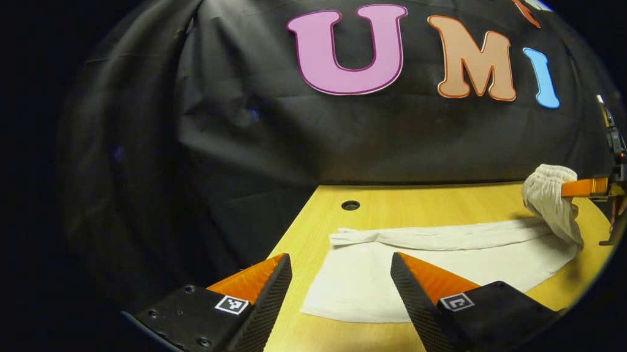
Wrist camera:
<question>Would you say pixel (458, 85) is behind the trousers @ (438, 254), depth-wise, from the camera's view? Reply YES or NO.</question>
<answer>YES</answer>
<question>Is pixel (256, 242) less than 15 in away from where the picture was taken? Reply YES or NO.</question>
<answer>NO</answer>
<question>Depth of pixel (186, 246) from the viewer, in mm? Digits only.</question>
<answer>569</answer>
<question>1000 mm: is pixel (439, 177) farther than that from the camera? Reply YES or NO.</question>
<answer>NO</answer>
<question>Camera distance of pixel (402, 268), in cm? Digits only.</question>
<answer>11.2</answer>
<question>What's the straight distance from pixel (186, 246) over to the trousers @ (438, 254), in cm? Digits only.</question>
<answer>77.1</answer>
